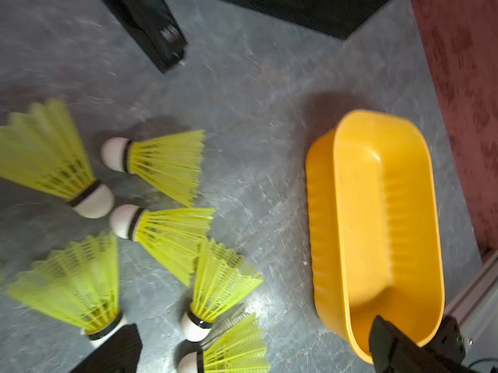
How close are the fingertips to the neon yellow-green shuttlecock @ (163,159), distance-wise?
Estimated at 14.5 cm.
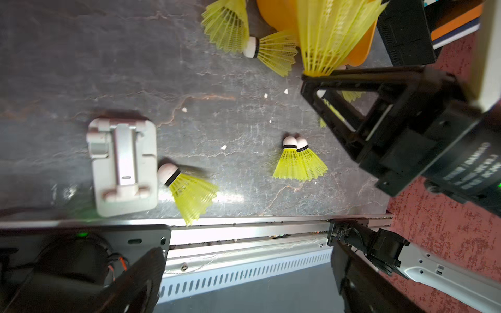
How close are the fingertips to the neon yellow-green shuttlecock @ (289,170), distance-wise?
Estimated at 23.5 cm.
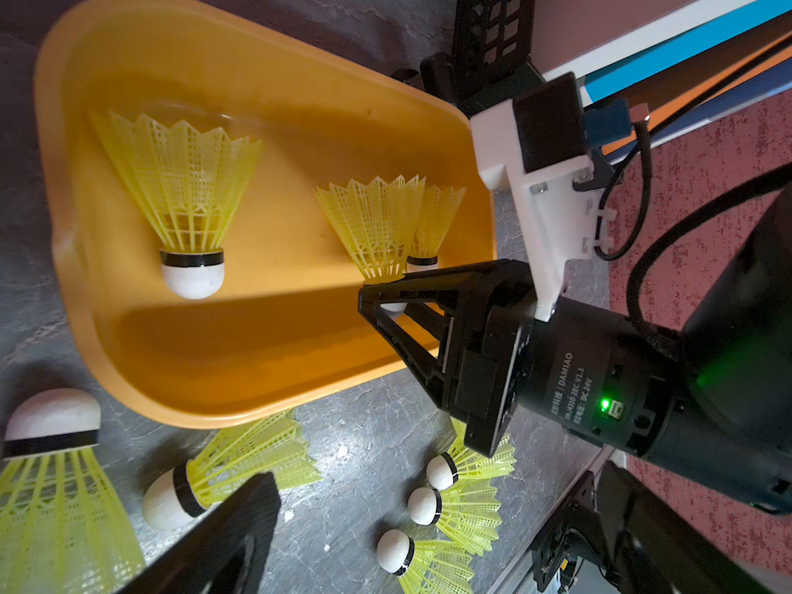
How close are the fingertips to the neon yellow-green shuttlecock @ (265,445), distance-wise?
Estimated at 11.8 cm.
